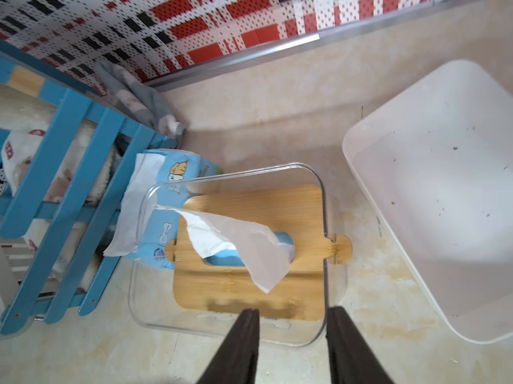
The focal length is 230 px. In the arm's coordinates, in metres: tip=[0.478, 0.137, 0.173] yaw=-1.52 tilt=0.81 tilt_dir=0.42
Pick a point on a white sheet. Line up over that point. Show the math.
White sheet: pixel (245, 243)
Where the gripper would land: (345, 290)
Offset right in the image ≈ -0.052 m
Offset up in the image ≈ 0.037 m
Image right, in the arm's axes = (cos(yaw), sin(yaw)) = (cos(-1.52), sin(-1.52)) = (0.051, -0.999)
Image up, in the arm's axes = (-sin(yaw), cos(yaw)) = (0.999, 0.051)
Move = offset right × image right + offset up × image up = -0.052 × (0.051, -0.999) + 0.037 × (0.999, 0.051) = (0.034, 0.054) m
Target = tip + move = (0.478, 0.137) + (0.034, 0.054) = (0.512, 0.191) m
Length of the move = √(0.034² + 0.054²) = 0.064 m
Lined up before the move (within 0.02 m)? 0.064 ≥ 0.02, so no
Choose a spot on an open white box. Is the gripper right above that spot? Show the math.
Open white box: pixel (470, 208)
Where the gripper would land: (345, 290)
Offset right in the image ≈ 0.122 m
Offset up in the image ≈ 0.073 m
Image right, in the arm's axes = (cos(yaw), sin(yaw)) = (cos(-1.52), sin(-1.52)) = (0.051, -0.999)
Image up, in the arm's axes = (-sin(yaw), cos(yaw)) = (0.999, 0.051)
Move = offset right × image right + offset up × image up = 0.122 × (0.051, -0.999) + 0.073 × (0.999, 0.051) = (0.079, -0.118) m
Target = tip + move = (0.478, 0.137) + (0.079, -0.118) = (0.557, 0.019) m
Length of the move = √(0.079² + (-0.118)²) = 0.142 m
Lined up (within 0.02 m)? 0.142 ≥ 0.02, so no
